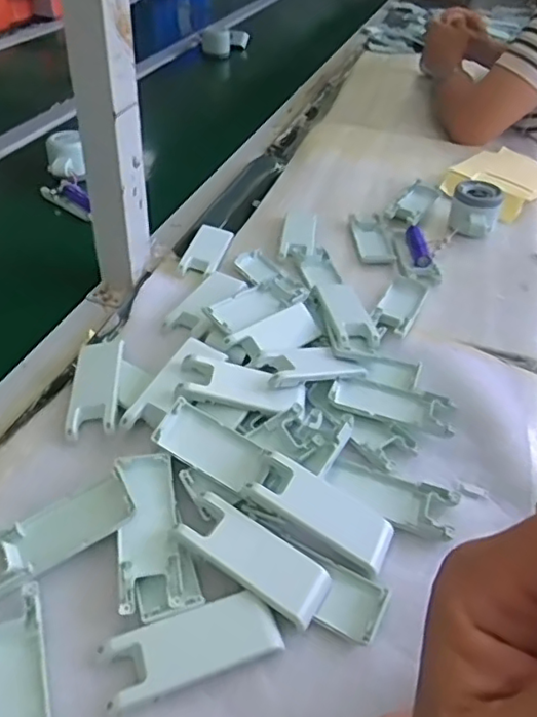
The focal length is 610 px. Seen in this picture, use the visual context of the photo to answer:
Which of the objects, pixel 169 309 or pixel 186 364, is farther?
pixel 169 309

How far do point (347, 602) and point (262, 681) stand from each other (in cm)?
6.9

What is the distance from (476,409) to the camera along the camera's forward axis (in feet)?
1.68

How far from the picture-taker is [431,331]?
0.59 metres

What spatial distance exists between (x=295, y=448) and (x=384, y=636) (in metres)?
0.14

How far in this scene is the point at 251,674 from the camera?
1.222 ft

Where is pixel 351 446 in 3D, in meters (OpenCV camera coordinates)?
(0.066, 0.068, 0.493)

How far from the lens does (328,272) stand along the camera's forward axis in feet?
2.14

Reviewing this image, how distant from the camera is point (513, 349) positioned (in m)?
0.59

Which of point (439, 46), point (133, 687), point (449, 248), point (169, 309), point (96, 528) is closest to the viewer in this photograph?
point (133, 687)

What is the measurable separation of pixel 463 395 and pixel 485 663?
0.40m

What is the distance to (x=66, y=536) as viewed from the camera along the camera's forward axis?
0.41 m

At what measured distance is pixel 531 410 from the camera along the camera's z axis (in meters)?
0.53

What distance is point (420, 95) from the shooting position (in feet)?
3.61

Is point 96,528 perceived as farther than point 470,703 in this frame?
Yes

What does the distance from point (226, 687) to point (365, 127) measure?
0.84 m

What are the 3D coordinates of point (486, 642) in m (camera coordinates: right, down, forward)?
(0.049, 0.063, 0.145)

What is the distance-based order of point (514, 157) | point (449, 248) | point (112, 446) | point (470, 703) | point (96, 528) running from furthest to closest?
1. point (514, 157)
2. point (449, 248)
3. point (112, 446)
4. point (96, 528)
5. point (470, 703)

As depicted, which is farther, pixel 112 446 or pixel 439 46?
pixel 439 46

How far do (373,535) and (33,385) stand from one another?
30.7 cm

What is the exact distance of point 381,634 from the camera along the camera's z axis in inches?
15.54

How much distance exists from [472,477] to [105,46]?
44.3 centimetres

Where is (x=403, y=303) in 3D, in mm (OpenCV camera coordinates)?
(137, -57, 620)
